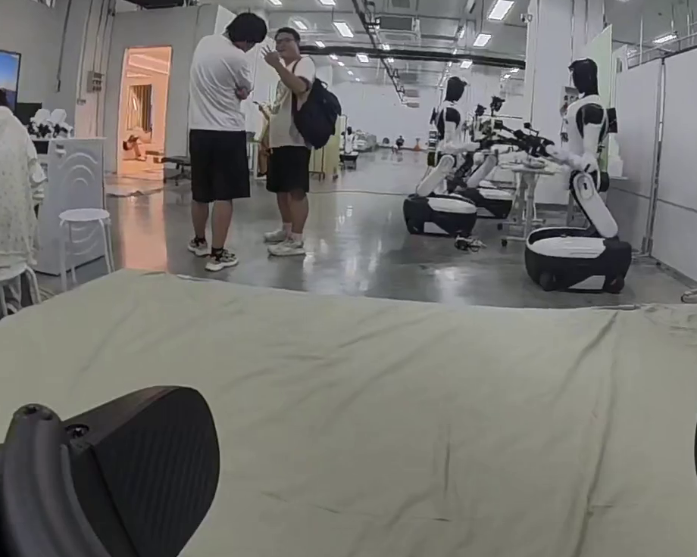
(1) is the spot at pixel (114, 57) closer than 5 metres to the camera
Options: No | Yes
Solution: No
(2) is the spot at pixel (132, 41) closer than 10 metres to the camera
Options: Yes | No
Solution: Yes
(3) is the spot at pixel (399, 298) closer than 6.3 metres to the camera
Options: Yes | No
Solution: Yes
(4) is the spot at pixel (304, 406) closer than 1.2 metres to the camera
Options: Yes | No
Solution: Yes
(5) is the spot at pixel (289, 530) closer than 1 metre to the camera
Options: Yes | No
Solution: Yes
